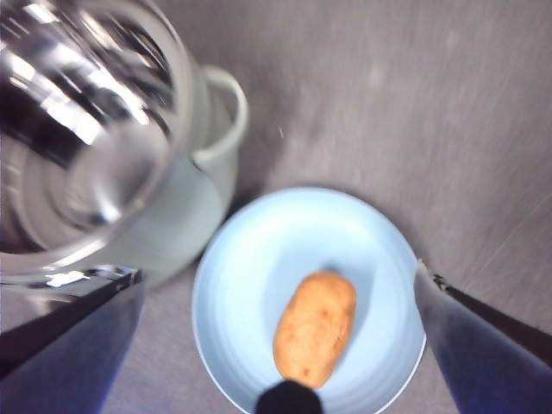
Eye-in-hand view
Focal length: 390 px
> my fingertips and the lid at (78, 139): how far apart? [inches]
About 13.7 inches from the lid at (78, 139).
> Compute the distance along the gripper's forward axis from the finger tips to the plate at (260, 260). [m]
The plate at (260, 260) is 0.211 metres ahead.
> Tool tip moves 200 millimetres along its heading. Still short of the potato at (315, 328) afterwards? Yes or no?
no
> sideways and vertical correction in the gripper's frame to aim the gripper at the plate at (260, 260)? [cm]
Aligning the claw with the plate at (260, 260) in the tool frame takes 2.1 centimetres to the left and 11.0 centimetres down.
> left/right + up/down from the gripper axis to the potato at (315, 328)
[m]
Aligning the claw with the potato at (315, 328) in the gripper's own frame takes 0.025 metres to the right and 0.121 metres down.
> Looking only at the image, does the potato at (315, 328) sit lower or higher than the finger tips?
In the image, the potato at (315, 328) appears lower than the finger tips.
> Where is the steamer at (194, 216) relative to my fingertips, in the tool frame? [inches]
The hand-frame displacement from the fingertips to the steamer at (194, 216) is 2.8 inches to the left, 2.0 inches down and 6.9 inches forward.
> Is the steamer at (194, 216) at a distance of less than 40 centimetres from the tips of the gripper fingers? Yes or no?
yes
